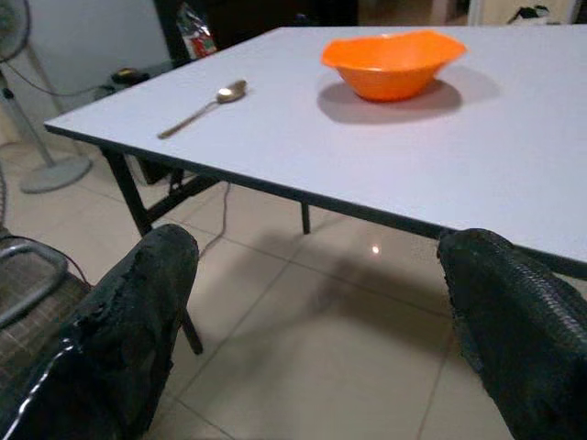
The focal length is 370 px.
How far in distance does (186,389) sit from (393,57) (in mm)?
838

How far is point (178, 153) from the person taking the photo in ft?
1.418

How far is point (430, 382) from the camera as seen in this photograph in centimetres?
82.4

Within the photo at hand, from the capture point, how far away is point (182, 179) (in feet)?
2.548

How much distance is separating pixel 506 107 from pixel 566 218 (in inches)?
8.06

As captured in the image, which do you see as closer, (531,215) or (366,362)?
(531,215)

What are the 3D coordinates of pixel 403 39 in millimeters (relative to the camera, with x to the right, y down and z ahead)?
(157, -255, 529)

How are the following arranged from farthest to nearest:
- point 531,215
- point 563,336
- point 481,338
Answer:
point 531,215, point 481,338, point 563,336

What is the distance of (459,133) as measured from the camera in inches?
15.31

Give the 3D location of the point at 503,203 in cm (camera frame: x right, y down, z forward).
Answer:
(16.5, -1.0, 28.9)

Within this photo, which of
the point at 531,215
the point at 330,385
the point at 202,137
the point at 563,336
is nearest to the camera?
the point at 563,336

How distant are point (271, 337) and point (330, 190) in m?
0.714

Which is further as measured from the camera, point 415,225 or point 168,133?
point 168,133

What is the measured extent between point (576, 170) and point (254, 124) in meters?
0.341

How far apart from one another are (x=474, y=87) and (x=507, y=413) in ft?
1.616

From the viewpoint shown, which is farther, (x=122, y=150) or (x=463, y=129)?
(x=122, y=150)

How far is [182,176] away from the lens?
30.53 inches

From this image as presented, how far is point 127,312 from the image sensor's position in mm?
65

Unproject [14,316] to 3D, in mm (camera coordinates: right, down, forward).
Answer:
(-477, 171, 627)

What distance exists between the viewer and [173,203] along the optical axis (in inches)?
30.99

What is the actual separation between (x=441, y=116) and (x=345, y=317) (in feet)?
2.203

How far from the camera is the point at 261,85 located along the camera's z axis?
0.590m

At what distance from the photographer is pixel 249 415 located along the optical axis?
0.821 metres
